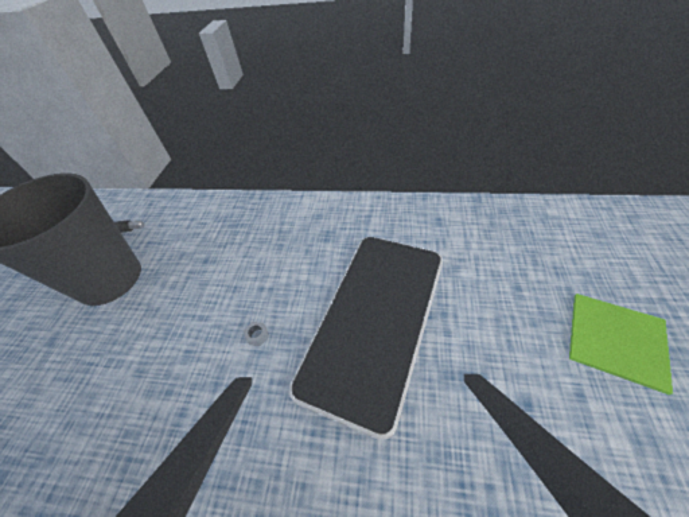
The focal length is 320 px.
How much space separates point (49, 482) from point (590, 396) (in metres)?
0.349

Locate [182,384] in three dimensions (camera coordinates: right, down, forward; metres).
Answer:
(-0.119, 0.092, 0.237)

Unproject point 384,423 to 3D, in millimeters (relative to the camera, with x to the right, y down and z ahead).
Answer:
(25, 103, 202)

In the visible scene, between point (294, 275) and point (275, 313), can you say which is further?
point (294, 275)

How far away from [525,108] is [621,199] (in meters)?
1.983

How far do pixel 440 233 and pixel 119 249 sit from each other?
28.5 cm

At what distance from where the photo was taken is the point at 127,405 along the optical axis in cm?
23.0

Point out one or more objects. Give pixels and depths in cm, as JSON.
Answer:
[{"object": "phone", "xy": [369, 338], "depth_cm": 23.8}, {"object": "nut", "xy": [252, 330], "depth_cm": 25.5}, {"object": "tile", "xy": [621, 342], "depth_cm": 22.5}, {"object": "plug", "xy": [128, 225], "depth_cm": 33.9}, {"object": "cup", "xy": [69, 248], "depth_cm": 23.4}]

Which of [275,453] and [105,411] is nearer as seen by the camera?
[275,453]

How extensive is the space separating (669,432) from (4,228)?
0.480 metres

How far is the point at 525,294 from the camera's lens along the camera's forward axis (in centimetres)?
25.9

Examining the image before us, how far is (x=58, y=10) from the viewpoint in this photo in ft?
4.080

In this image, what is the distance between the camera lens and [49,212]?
0.275 m

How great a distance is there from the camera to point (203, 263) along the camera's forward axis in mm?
309

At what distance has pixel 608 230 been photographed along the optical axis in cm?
29.2

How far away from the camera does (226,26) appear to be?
2328 mm

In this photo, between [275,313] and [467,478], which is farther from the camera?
[275,313]

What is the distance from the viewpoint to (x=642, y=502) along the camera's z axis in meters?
0.174
